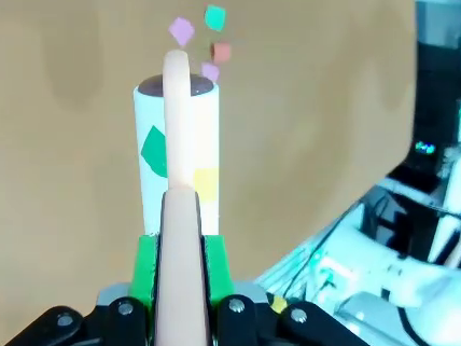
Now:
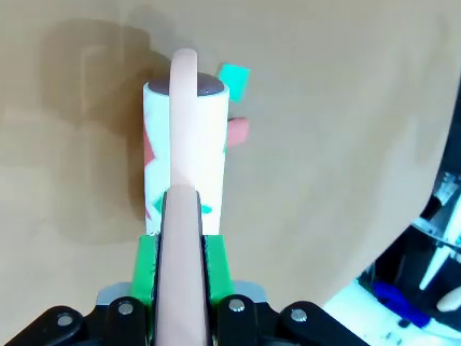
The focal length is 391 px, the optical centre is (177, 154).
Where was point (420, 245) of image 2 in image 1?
[426, 223]
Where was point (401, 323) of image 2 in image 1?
[399, 256]
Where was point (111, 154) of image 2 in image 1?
[149, 56]
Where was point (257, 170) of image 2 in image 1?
[242, 80]
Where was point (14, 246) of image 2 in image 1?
[93, 109]
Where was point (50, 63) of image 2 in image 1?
[115, 0]
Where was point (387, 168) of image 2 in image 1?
[353, 102]
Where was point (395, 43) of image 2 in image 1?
[337, 0]
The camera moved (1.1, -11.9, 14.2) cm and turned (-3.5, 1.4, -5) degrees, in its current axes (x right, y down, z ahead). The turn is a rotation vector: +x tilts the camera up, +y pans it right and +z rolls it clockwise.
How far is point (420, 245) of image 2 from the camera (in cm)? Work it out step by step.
Same point in image 1: (426, 223)
Lens distortion: too large to triangulate
Estimated depth ≈ 177.2 cm
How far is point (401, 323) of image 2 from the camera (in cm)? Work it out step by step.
Same point in image 1: (399, 256)
Lens distortion: too large to triangulate
Estimated depth ≈ 65.9 cm
